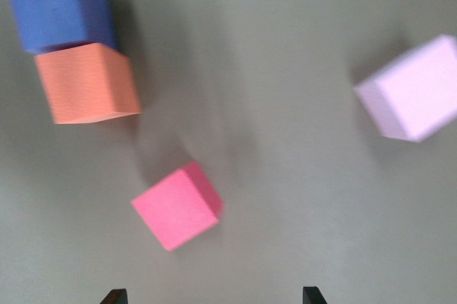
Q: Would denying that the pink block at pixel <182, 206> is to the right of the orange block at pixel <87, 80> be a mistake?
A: yes
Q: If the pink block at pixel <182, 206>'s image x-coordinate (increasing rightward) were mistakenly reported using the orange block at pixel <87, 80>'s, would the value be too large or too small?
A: too small
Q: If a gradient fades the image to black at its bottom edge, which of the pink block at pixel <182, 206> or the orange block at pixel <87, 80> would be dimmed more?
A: the pink block
